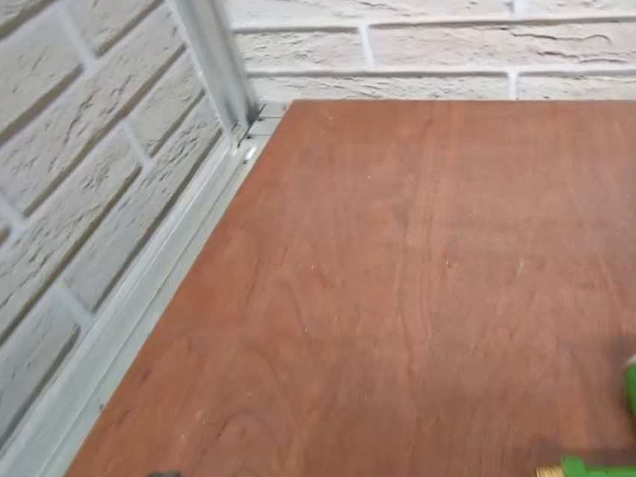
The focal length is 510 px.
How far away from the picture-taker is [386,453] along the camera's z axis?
0.285 metres

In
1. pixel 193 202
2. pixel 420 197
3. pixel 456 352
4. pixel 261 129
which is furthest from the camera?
pixel 261 129

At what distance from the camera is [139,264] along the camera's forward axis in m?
0.429

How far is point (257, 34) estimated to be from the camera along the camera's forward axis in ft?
1.668

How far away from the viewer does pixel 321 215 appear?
0.433 meters

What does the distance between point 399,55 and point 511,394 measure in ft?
1.041

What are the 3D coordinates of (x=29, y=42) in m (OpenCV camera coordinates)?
(-0.167, -0.112, 0.343)

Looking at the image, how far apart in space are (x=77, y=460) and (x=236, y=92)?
1.037 feet

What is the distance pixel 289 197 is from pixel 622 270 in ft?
0.906

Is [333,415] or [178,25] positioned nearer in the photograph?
[333,415]

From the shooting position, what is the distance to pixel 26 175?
35.3 cm

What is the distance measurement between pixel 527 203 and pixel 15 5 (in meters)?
0.354

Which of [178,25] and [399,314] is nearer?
[399,314]

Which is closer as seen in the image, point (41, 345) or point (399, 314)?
point (399, 314)

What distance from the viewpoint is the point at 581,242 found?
0.333 metres

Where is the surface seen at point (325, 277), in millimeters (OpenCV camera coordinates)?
(9, 26, 384)

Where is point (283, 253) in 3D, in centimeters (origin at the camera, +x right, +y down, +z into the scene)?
(-2.3, 1.0, 41.4)

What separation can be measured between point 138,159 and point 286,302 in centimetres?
16.0

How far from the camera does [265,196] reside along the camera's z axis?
46.8 cm

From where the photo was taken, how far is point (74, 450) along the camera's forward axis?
374 mm

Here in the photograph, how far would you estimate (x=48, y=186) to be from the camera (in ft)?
1.201

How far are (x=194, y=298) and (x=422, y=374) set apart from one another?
18.5 centimetres

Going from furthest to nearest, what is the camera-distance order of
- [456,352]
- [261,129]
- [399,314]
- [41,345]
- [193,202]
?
[261,129] → [193,202] → [41,345] → [399,314] → [456,352]
